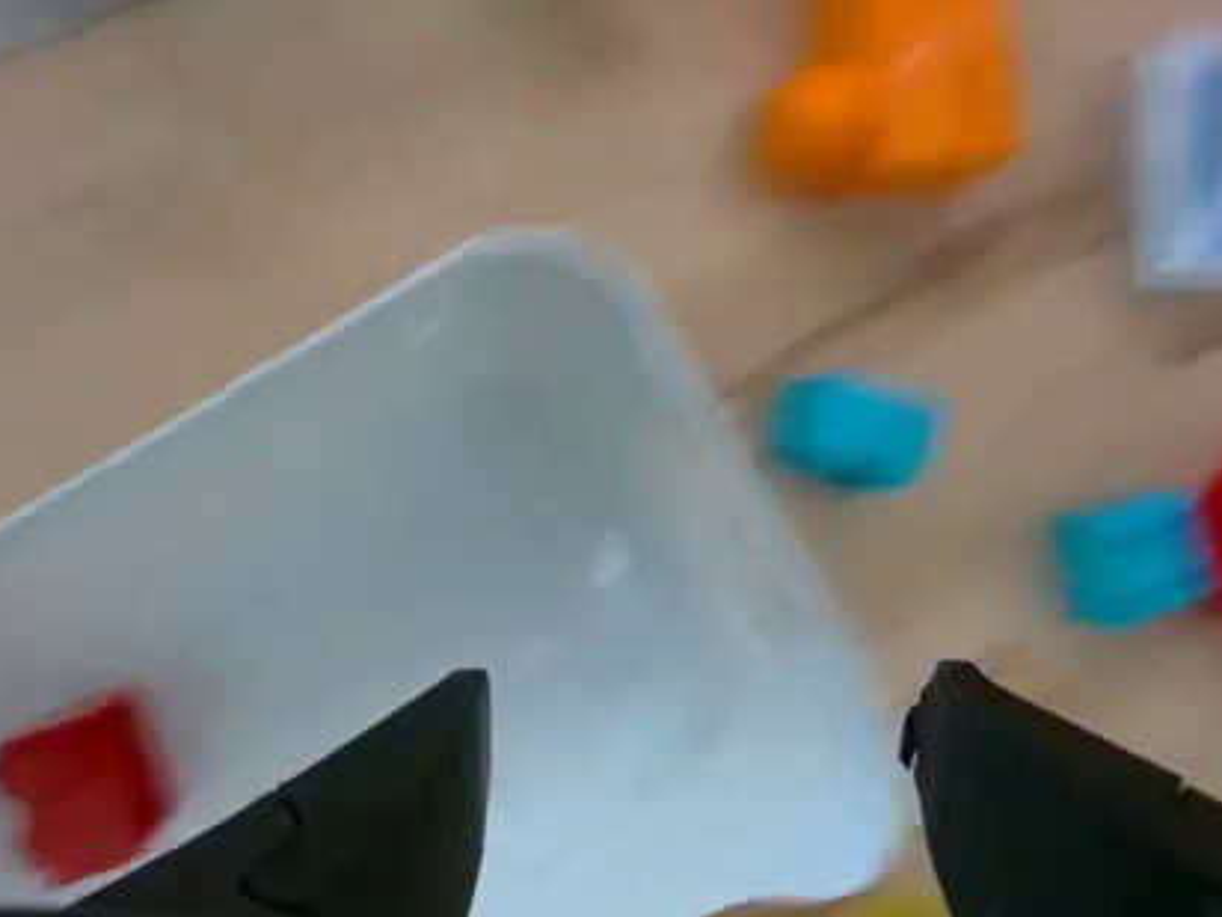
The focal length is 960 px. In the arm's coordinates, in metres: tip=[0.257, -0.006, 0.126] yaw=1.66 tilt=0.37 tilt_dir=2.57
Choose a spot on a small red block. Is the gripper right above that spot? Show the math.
Small red block: pixel (81, 787)
Where the gripper would land: (529, 580)
Error right in the picture ≈ -0.096 m
Error up in the picture ≈ -0.037 m
Picture right, in the arm's axes = (cos(yaw), sin(yaw)) = (cos(1.66), sin(1.66)) = (-0.089, 0.996)
Picture up, in the arm's axes = (-sin(yaw), cos(yaw)) = (-0.996, -0.089)
Move = error right × picture right + error up × picture up = -0.096 × (-0.089, 0.996) + (-0.037) × (-0.996, -0.089) = (0.045, -0.092) m
Goal = tip + move = (0.257, -0.006) + (0.045, -0.092) = (0.302, -0.098) m
Length of the move = √(0.045² + (-0.092)²) = 0.102 m
Lined up (within 0.02 m)? 0.102 ≥ 0.02, so no
